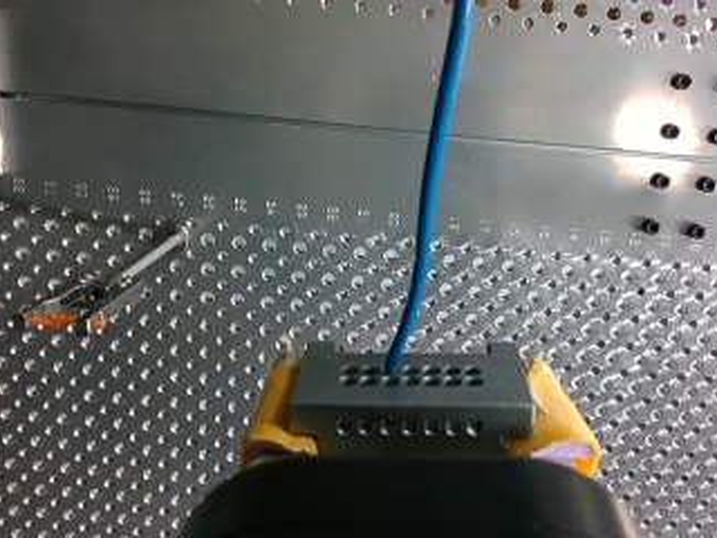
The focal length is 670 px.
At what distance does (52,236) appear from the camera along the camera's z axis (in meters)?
0.456

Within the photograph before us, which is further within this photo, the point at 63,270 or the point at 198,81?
the point at 63,270

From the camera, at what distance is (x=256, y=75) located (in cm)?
42.1

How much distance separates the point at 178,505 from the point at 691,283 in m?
0.401

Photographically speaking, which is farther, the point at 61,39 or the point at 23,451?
the point at 23,451

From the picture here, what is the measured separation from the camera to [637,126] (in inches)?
16.35

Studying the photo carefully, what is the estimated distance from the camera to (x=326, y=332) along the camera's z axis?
1.529 ft

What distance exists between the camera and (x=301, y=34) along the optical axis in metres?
0.413

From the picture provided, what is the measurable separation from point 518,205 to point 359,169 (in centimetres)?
10.6

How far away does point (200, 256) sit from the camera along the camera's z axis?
0.455 metres

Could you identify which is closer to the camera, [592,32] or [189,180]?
[592,32]

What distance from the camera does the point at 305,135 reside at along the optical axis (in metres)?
0.429

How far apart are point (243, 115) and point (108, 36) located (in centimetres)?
8.9

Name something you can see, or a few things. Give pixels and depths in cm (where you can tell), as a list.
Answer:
- orange-tipped clip (81,303): 31.8 cm
- perforated table (711,393): 46.2 cm
- grey connector (413,404)
- blue cable (433,189)

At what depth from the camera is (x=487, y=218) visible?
0.437 meters

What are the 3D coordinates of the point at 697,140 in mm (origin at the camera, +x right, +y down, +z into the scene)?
(213, -81, 415)

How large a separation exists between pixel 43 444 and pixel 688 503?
18.73 inches

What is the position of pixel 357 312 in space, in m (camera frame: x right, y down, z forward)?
(-0.001, 0.030, 0.462)
